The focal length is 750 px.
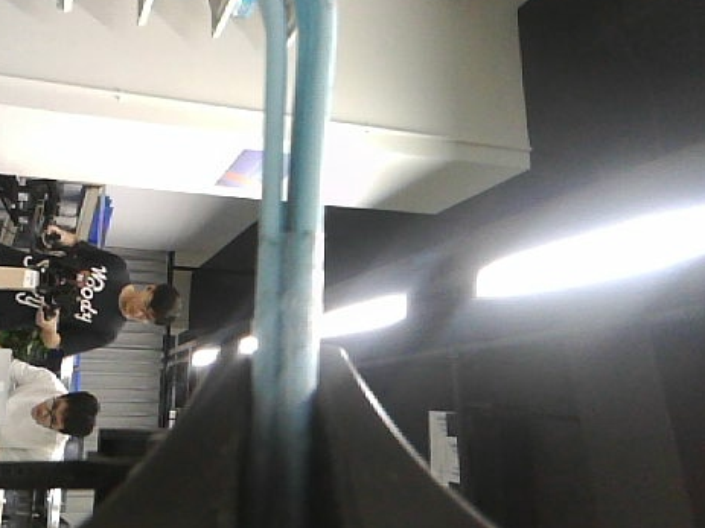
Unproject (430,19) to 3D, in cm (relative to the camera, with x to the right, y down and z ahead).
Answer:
(36.2, -114.5, 349.7)

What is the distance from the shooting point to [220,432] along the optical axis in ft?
0.295

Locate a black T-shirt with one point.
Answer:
[79,298]

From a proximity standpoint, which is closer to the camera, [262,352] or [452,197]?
[262,352]

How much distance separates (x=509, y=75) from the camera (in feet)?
11.863

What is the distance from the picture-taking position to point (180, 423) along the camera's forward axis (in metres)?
0.091

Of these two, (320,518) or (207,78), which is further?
(207,78)

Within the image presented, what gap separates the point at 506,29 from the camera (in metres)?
3.660

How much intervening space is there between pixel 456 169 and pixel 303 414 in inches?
139.04

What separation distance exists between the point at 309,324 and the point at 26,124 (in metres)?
3.082

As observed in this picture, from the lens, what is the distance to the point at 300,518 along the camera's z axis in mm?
100

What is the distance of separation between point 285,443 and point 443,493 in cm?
2.3

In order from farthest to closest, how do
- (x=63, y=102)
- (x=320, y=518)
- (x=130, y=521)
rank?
(x=63, y=102)
(x=320, y=518)
(x=130, y=521)

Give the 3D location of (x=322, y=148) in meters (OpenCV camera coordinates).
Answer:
(-0.004, -0.017, 0.107)

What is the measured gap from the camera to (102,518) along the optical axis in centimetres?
7.2

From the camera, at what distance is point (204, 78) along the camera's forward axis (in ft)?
9.799

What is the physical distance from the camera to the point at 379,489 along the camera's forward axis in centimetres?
8.2

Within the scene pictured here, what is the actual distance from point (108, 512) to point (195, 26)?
10.370ft
